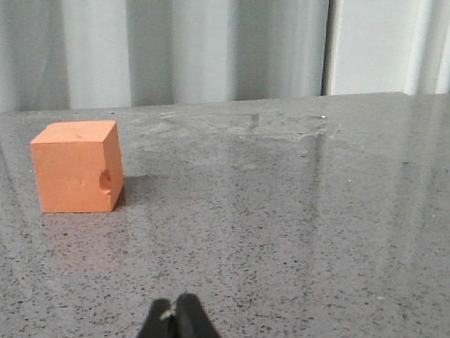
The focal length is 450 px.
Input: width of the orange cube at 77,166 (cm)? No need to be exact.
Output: The width across the orange cube at 77,166 works out to 8 centimetres.
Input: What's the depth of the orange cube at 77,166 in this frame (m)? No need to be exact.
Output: Along the camera's viewing axis, the orange cube at 77,166 is 0.36 metres out.
